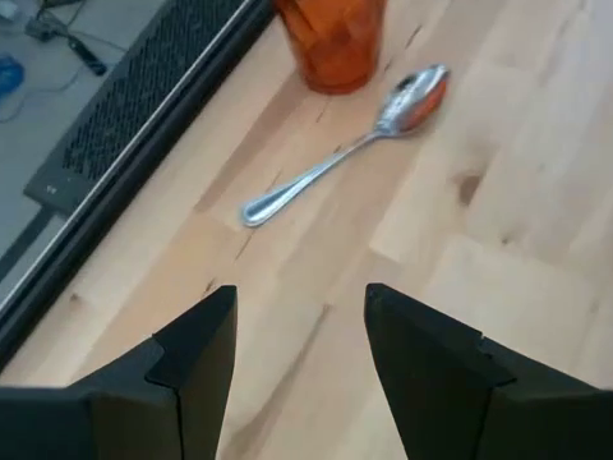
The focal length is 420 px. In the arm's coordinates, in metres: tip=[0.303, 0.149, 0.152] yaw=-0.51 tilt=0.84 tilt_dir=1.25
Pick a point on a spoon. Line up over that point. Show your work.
Spoon: pixel (413, 100)
Going straight down, the gripper lands at: (337, 383)
Error right in the image ~ 0.070 m
Error up in the image ~ 0.187 m
Image right, in the arm's axes = (cos(yaw), sin(yaw)) = (cos(-0.51), sin(-0.51)) = (0.873, -0.488)
Image up, in the arm's axes = (-sin(yaw), cos(yaw)) = (0.488, 0.873)
Move = error right * image right + error up * image up = 0.070 * (0.873, -0.488) + 0.187 * (0.488, 0.873) = (0.152, 0.129) m
New position = tip + move = (0.303, 0.149) + (0.152, 0.129) = (0.455, 0.278) m
Length of the move = sqrt(0.152**2 + 0.129**2) = 0.199 m
Lined up to begin with (within 0.02 m)? 0.199 >= 0.02, so no
